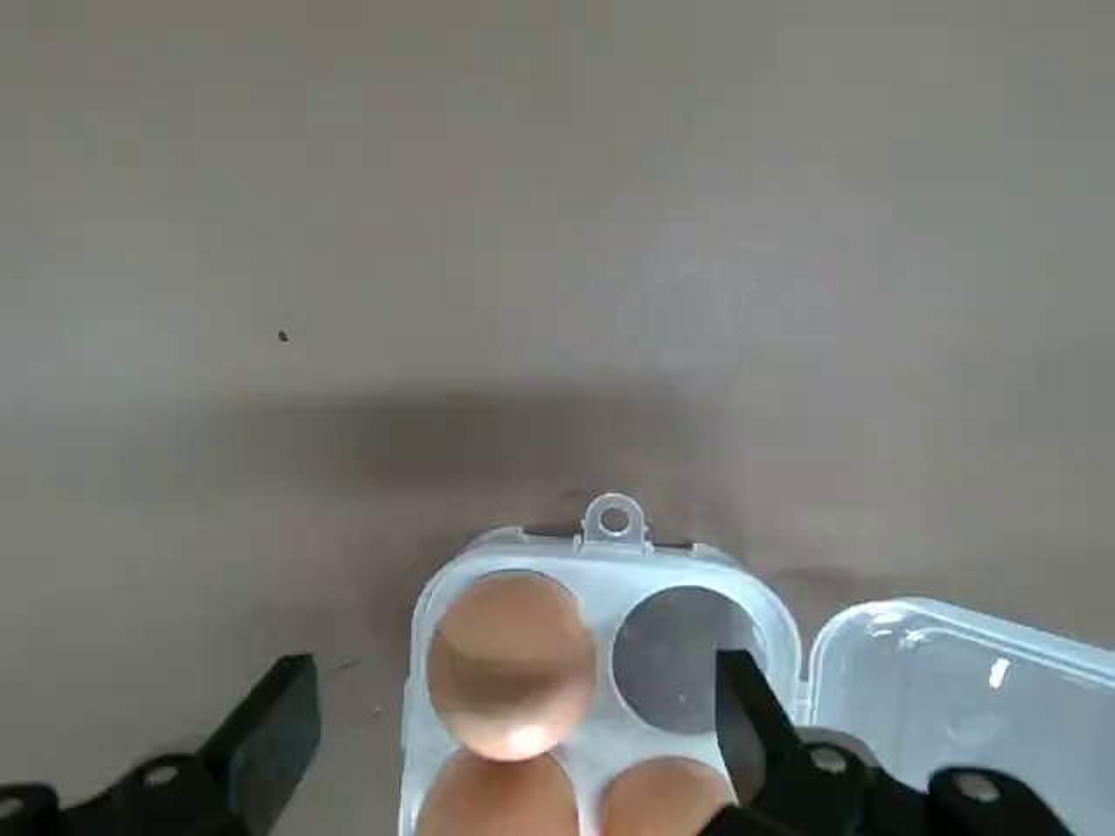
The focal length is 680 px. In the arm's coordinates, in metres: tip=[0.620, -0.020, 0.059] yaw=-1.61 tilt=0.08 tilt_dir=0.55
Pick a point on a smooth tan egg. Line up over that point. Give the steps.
Smooth tan egg: pixel (668, 796)
Spot straight below the gripper: (528, 636)
Error right in the image ~ 0.036 m
Error up in the image ~ -0.045 m
Image right, in the arm's axes = (cos(yaw), sin(yaw)) = (cos(-1.61), sin(-1.61)) = (-0.039, -0.999)
Image up, in the arm's axes = (-sin(yaw), cos(yaw)) = (0.999, -0.039)
Move = error right * image right + error up * image up = 0.036 * (-0.039, -0.999) + (-0.045) * (0.999, -0.039) = (-0.046, -0.034) m
New position = tip + move = (0.620, -0.020) + (-0.046, -0.034) = (0.574, -0.054) m
Distance to move = sqrt((-0.046)**2 + (-0.034)**2) = 0.057 m
Lined up already (within 0.02 m)? 0.057 >= 0.02, so no
